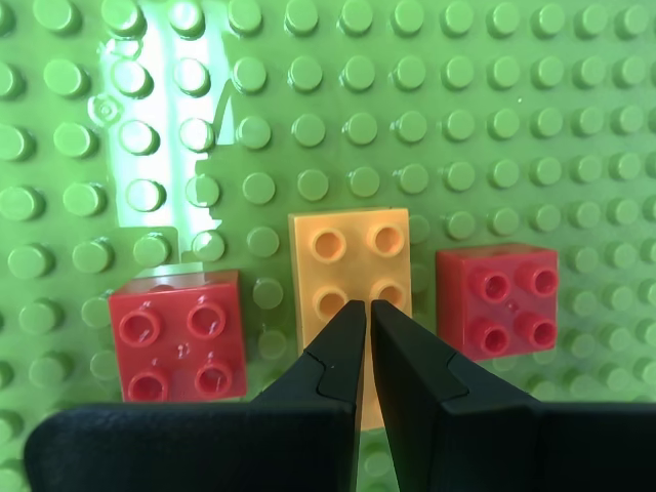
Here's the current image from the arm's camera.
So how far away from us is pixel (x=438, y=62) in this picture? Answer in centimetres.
12.7 cm
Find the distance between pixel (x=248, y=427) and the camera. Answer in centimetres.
3.4 cm
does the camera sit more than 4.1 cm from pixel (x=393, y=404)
yes
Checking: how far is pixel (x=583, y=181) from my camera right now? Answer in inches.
5.6 in
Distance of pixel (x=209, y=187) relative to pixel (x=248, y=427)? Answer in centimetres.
9.7 cm
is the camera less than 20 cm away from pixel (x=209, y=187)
yes
